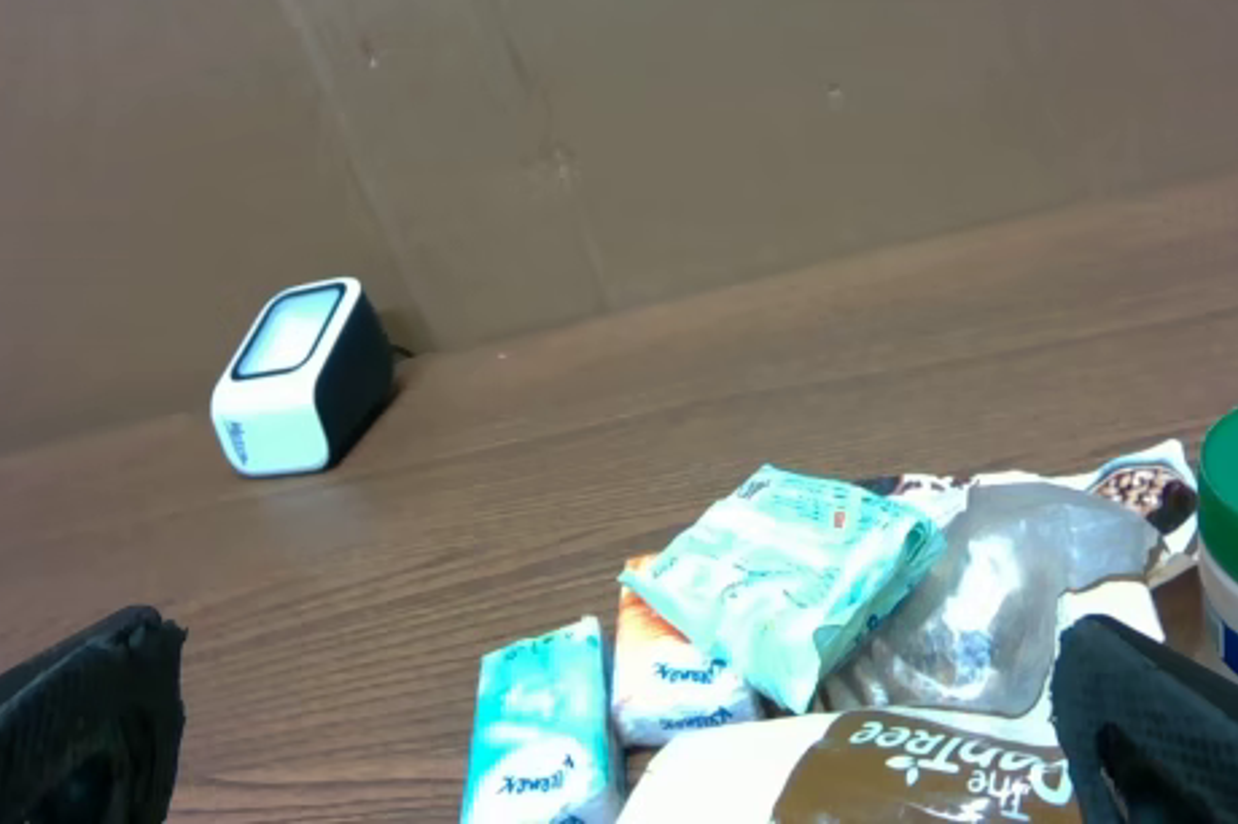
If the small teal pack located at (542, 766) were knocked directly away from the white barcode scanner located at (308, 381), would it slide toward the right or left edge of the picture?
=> right
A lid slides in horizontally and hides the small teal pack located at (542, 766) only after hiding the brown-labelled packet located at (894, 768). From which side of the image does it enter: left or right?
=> right
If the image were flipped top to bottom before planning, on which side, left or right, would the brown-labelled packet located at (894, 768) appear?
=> right
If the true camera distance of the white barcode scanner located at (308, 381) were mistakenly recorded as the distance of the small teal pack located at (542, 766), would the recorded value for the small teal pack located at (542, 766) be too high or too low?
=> too high
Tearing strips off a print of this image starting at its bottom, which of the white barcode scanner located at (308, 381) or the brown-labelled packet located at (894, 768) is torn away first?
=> the brown-labelled packet
